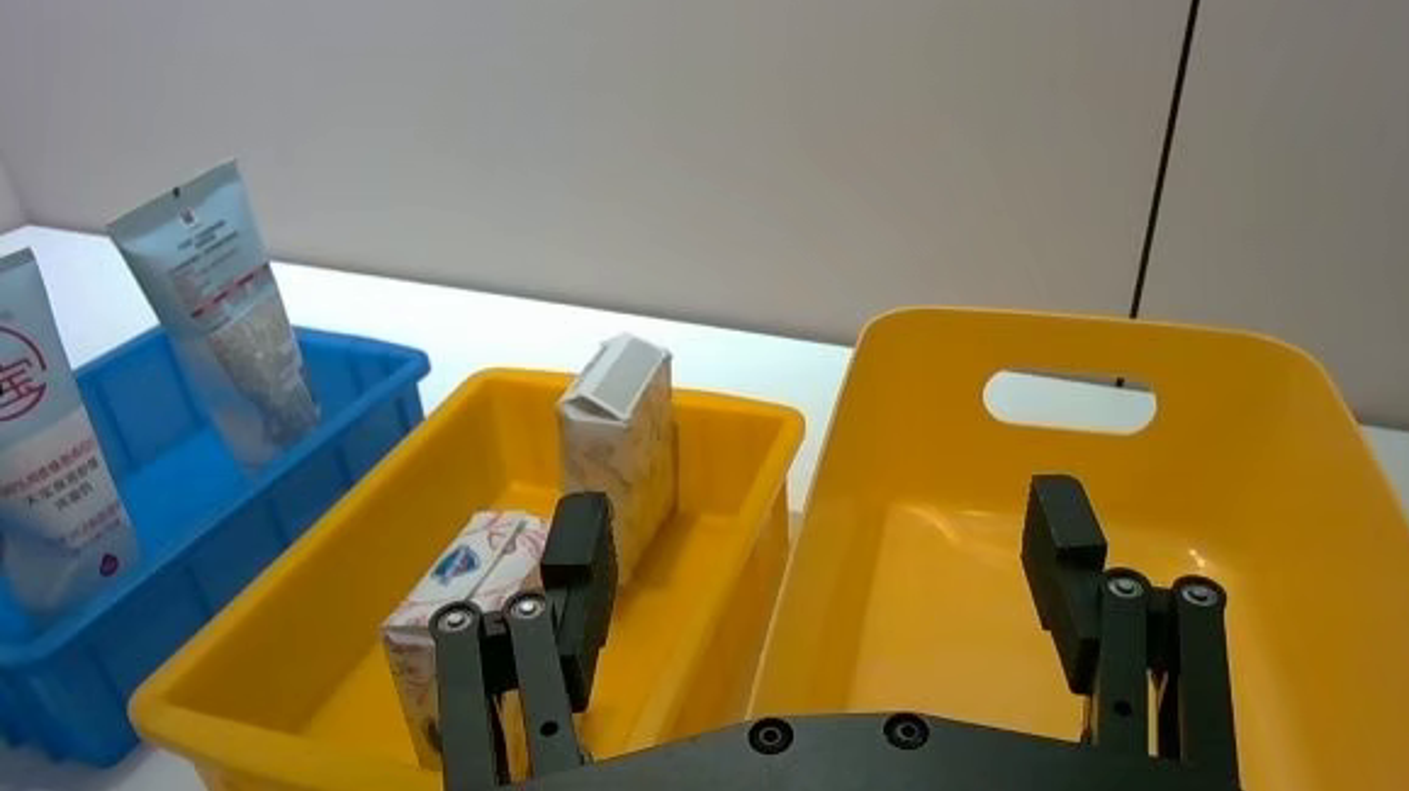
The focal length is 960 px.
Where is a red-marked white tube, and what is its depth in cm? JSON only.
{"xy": [52, 458], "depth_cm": 38.1}
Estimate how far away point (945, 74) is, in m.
0.565
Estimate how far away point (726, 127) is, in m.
0.623
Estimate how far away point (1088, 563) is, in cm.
16.8
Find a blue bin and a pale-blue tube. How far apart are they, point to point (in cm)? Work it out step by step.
Blue bin: pixel (339, 383), depth ≈ 53.0 cm
Pale-blue tube: pixel (222, 300), depth ≈ 45.1 cm
Gap across the image ≈ 4.1 cm
Depth gap = 53.0 - 45.1 = 7.9 cm
Straight-line distance = √(gap across the image² + depth gap²) = √(4.1² + 7.9²) = 8.9 cm
